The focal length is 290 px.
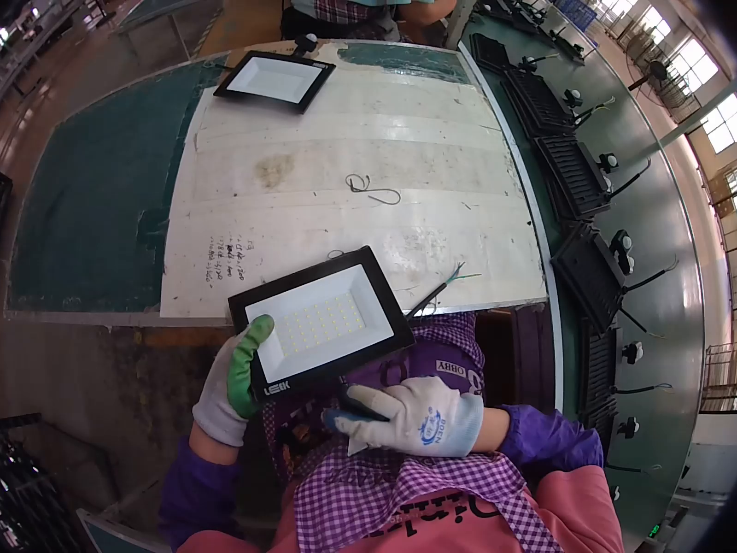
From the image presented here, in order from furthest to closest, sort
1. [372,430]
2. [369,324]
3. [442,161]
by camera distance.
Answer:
[442,161] > [369,324] > [372,430]

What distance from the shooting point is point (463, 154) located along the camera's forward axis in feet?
1.393

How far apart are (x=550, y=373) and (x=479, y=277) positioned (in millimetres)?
229

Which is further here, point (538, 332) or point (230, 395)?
point (538, 332)

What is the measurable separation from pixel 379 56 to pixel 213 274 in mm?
528

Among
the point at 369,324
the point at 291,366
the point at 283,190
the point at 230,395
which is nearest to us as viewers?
the point at 230,395

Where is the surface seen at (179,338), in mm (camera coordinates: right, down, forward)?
(-771, 254, 959)

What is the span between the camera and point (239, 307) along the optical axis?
11.86 inches

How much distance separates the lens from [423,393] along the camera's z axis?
9.65 inches

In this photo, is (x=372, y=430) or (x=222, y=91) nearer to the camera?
(x=372, y=430)

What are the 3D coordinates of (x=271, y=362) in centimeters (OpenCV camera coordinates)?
(-10.6, 9.5, 29.1)

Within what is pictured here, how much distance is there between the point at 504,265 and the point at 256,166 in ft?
1.286

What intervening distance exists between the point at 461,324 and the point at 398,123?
37.2 centimetres

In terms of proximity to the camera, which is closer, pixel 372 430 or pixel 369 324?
pixel 372 430

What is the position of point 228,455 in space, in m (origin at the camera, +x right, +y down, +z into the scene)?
(-0.151, 0.197, 0.239)

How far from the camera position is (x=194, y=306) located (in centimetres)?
31.4

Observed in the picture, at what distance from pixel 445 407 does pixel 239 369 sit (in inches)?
8.08

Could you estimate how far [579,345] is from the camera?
0.404m

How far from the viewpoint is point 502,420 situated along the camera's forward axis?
0.262 m

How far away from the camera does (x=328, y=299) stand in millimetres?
331

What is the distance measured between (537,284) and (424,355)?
21.9 cm

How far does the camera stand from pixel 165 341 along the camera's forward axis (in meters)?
0.948

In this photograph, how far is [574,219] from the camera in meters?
0.432
